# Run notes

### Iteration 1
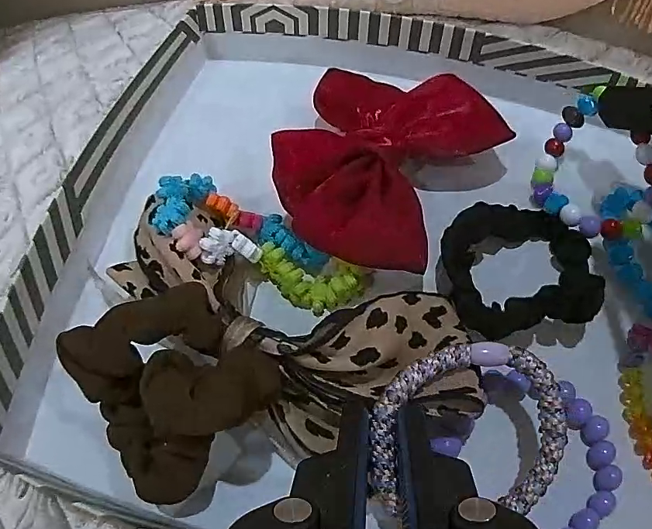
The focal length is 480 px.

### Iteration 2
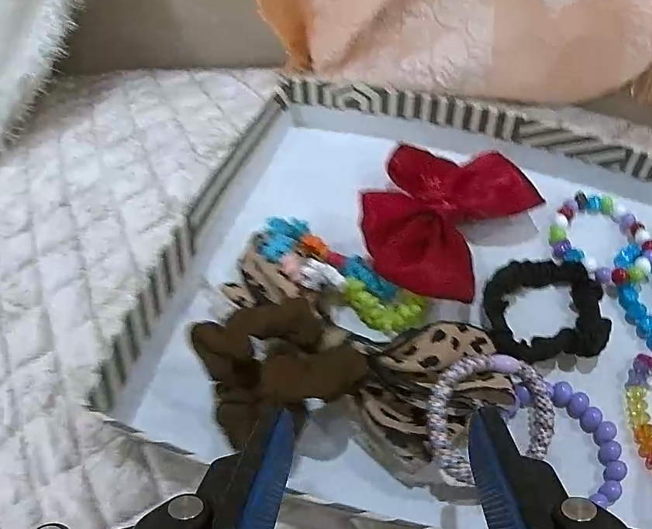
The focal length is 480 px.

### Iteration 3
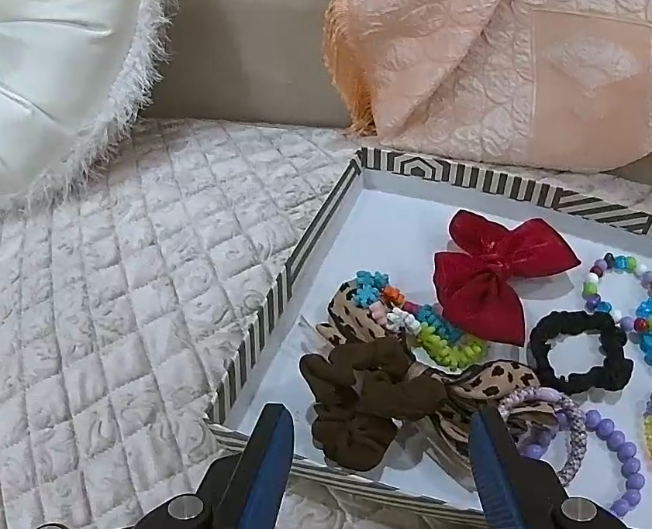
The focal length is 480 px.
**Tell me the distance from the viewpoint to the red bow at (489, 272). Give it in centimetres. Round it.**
26

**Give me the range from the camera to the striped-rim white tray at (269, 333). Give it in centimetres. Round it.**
25

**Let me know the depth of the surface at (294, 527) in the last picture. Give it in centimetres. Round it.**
20

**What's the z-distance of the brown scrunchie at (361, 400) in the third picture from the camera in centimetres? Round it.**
20

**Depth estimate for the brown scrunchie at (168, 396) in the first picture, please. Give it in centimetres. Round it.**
11

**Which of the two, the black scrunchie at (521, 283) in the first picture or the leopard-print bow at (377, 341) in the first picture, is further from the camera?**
black scrunchie

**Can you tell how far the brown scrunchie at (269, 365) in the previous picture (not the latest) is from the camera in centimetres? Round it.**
16

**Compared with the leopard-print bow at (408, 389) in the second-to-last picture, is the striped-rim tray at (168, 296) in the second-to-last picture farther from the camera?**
Yes.

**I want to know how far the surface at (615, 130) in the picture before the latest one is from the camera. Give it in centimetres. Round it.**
31

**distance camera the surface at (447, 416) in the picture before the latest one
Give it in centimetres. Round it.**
16

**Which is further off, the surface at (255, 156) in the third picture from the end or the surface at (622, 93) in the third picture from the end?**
surface at (255, 156) in the third picture from the end

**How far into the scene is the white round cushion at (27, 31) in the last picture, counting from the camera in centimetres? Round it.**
31

